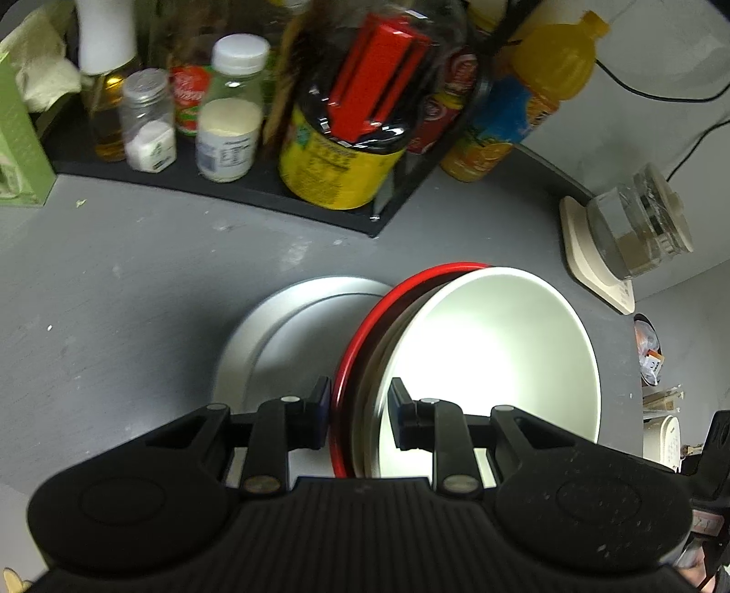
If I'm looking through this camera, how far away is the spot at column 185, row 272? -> Estimated at 9.8 in.
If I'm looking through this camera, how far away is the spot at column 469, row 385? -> Estimated at 8.1 in.
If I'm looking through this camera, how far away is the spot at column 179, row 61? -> Estimated at 7.5 in.
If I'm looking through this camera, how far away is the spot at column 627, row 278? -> Estimated at 16.5 in.
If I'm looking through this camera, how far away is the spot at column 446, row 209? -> Estimated at 15.1 in.
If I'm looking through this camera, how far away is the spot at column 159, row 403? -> Estimated at 8.3 in.
